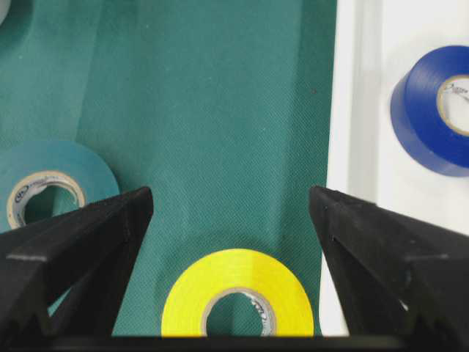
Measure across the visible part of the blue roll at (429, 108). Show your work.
Real span ≈ 6.6 cm
Opposite edges: (429, 52), (429, 169)
Span in the image = 169 - 52 = 117 px
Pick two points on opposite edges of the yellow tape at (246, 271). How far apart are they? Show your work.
Real span ≈ 6.5 cm
Opposite edges: (170, 292), (304, 292)
Span in the image = 304 - 170 = 134 px
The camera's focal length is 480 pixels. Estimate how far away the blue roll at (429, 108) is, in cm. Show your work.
Depth = focal length * real span / span in the image = 480 * 6.6 / 117 = 27.1 cm
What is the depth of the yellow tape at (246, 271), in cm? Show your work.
Depth = focal length * real span / span in the image = 480 * 6.5 / 134 = 23.3 cm
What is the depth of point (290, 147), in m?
0.270
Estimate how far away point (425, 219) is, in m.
0.268
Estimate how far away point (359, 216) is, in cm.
11.4
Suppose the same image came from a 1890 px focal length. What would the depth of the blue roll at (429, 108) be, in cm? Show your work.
Depth = focal length * real span / span in the image = 1890 * 6.6 / 117 = 106.6 cm
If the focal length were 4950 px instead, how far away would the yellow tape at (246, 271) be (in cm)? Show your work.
Depth = focal length * real span / span in the image = 4950 * 6.5 / 134 = 240.1 cm
